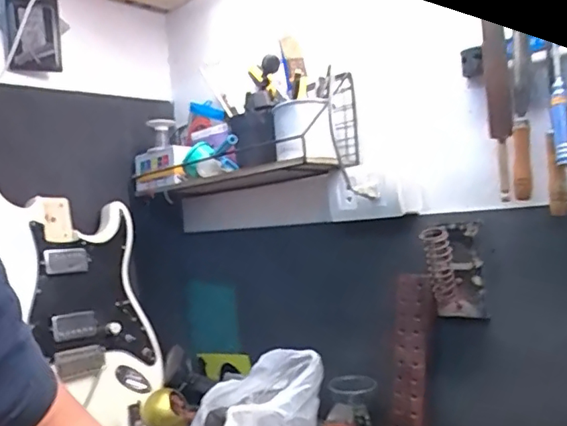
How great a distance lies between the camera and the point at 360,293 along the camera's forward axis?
0.827 meters

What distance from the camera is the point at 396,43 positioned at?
56.7cm

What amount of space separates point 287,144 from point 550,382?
1.491 ft

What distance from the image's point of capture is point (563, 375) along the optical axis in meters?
0.643

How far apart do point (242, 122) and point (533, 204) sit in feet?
1.522

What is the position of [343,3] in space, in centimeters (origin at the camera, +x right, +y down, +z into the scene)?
(7.8, -27.3, 67.9)

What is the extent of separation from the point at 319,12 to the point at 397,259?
379 millimetres

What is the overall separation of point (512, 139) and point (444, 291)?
203 millimetres

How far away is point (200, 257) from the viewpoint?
40.96 inches

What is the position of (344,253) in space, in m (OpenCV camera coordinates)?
(0.096, 0.063, 0.821)

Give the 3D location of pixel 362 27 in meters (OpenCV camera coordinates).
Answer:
(0.100, -0.234, 0.660)

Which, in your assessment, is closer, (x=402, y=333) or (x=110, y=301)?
(x=402, y=333)

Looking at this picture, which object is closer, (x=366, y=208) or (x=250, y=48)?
(x=366, y=208)

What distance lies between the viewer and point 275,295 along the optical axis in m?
0.957

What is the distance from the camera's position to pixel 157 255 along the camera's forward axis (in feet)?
3.533

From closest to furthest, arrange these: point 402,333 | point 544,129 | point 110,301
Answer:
point 544,129, point 402,333, point 110,301

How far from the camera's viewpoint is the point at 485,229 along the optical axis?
675mm

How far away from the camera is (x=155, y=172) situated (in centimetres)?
96.5

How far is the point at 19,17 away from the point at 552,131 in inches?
32.65

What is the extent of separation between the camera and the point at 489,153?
2.223 feet

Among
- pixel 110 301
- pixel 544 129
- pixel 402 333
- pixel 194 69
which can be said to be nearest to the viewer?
pixel 544 129

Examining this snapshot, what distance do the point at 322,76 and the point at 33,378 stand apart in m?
0.594

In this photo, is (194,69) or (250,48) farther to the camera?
(194,69)
